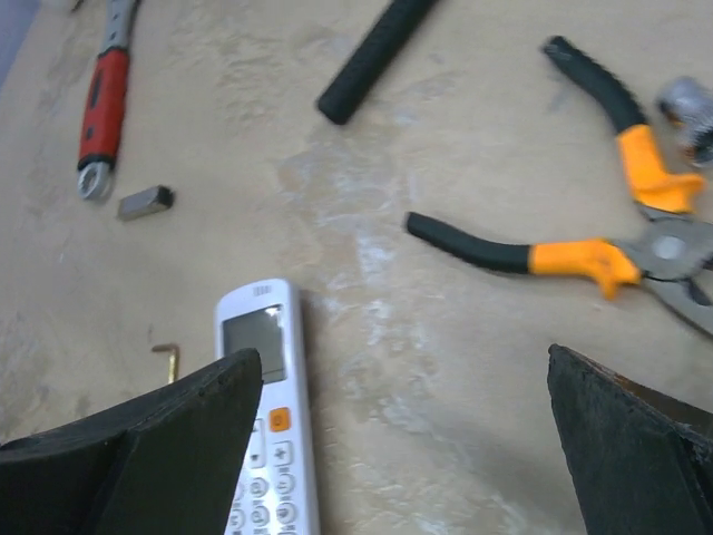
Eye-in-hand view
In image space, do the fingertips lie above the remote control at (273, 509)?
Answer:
yes
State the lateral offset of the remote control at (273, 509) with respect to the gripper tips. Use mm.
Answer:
55 to the left
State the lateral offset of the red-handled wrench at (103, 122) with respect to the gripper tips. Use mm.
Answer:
234 to the left
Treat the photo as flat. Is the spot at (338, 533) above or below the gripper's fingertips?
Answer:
below
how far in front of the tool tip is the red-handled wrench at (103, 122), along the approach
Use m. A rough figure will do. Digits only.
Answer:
0.26
